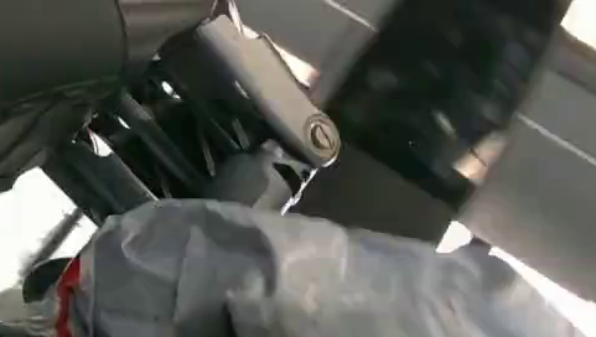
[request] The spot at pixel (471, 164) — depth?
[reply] 0.373 m
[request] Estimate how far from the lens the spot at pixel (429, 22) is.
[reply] 0.412 m
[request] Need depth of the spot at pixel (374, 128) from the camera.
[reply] 0.380 m
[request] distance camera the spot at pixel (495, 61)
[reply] 0.403 m
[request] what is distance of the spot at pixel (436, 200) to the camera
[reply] 0.362 m
